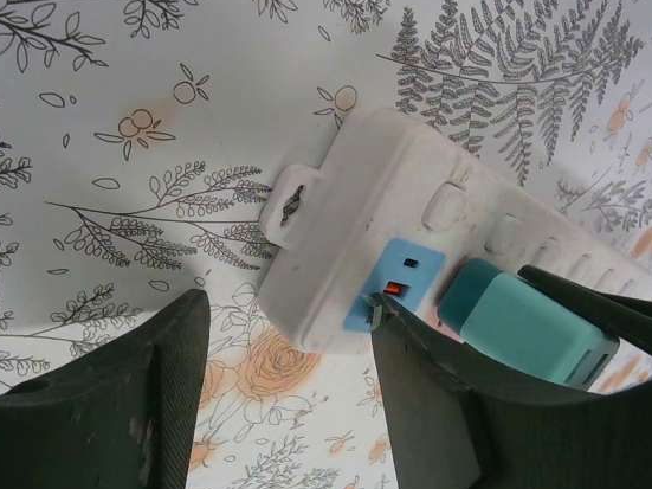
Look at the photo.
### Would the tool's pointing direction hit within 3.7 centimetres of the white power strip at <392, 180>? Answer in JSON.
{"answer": false}

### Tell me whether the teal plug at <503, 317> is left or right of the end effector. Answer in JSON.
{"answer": "right"}

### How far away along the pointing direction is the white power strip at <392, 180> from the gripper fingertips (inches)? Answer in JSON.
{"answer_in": 0.6}

